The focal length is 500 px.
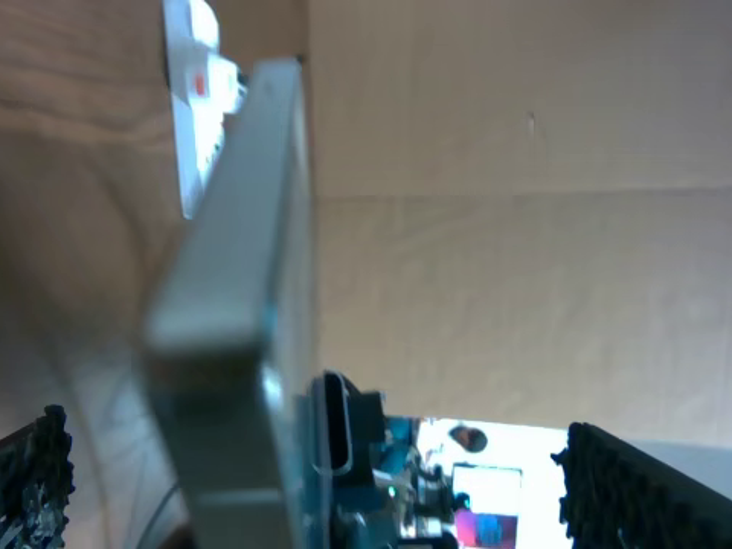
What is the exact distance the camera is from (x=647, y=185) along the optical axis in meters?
0.75

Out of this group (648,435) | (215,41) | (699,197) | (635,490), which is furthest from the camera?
(648,435)

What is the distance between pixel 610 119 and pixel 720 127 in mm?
139

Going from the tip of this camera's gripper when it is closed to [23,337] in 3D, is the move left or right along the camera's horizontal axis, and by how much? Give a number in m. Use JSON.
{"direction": "left", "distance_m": 0.214}

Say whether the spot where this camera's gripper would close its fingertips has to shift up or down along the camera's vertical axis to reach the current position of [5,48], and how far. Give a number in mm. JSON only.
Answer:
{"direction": "up", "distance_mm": 173}

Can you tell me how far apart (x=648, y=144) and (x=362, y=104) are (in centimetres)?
43.7

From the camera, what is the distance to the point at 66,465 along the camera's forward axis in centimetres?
9.0

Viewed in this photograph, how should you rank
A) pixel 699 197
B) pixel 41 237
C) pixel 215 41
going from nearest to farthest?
pixel 41 237
pixel 215 41
pixel 699 197

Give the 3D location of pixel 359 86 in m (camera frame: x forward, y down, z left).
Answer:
(0.831, -0.315, 0.013)

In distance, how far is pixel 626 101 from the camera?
743 mm

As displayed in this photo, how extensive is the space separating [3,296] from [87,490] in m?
0.17

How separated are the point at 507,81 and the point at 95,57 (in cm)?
60.5

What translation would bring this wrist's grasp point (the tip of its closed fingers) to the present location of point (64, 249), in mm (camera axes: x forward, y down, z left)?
(241, -52, 206)

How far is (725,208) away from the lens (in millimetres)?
735

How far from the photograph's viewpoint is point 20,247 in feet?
0.98

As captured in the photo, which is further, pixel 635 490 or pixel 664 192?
pixel 664 192

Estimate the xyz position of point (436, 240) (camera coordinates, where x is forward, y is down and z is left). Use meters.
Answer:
(0.841, -0.057, -0.117)

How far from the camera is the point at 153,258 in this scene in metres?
0.44

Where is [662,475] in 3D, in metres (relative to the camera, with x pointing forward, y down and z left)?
(0.074, 0.029, -0.042)

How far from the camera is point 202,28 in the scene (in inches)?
17.81

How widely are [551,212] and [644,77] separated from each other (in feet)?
0.73

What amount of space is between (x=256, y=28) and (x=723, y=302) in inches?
30.25

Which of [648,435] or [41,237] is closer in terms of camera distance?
[41,237]

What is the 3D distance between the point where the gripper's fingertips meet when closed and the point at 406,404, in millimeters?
840

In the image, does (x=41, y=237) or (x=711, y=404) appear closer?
(x=41, y=237)

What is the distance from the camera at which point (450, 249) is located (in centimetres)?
83.7

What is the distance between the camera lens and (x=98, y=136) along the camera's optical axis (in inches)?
14.42
